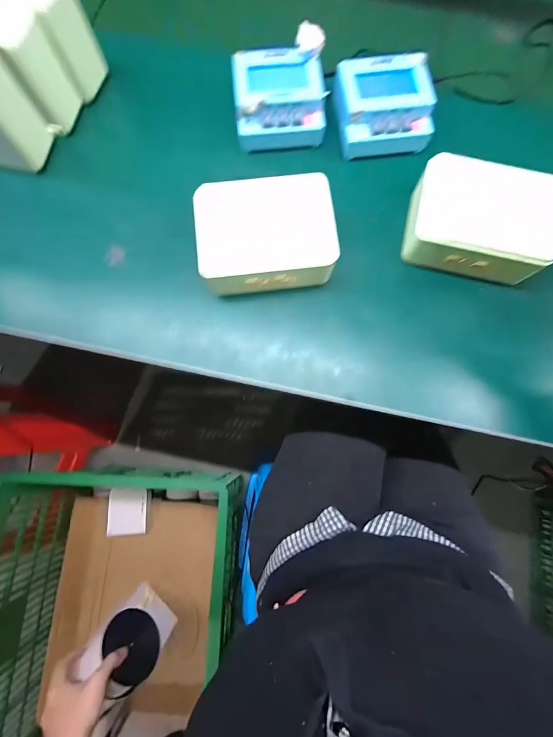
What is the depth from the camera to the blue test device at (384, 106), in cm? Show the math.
Edges: (384, 55), (384, 156)
Physical size across the view: about 12.4 cm
Size in pixels = 156 - 55 = 101 px
Focal length: about 320 px
Depth = focal length * physical size / size in pixels = 320 * 12.4 / 101 = 39.3 cm
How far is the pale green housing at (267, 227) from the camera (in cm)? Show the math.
Edges: (195, 234), (338, 234)
Physical size across the view: about 15.7 cm
Size in pixels = 338 - 195 = 143 px
Depth = focal length * physical size / size in pixels = 320 * 15.7 / 143 = 35.1 cm
